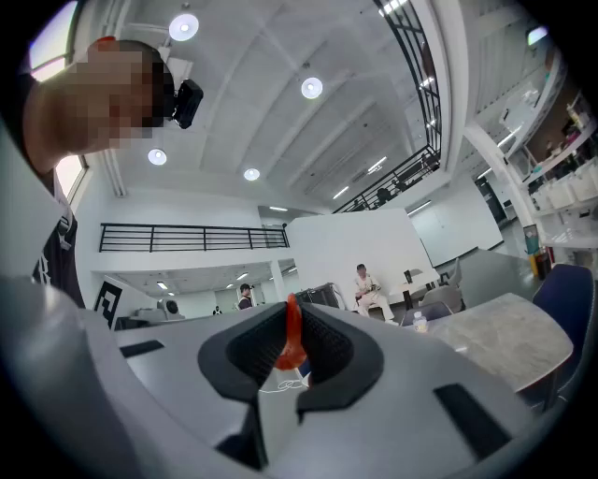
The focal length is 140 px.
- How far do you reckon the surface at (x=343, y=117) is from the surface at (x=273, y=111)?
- 8.6 ft
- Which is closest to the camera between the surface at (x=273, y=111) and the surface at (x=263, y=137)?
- the surface at (x=273, y=111)
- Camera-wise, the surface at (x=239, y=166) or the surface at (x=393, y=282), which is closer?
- the surface at (x=393, y=282)
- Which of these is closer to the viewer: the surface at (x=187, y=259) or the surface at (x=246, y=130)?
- the surface at (x=187, y=259)
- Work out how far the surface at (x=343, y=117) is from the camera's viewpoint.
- 13.9 ft
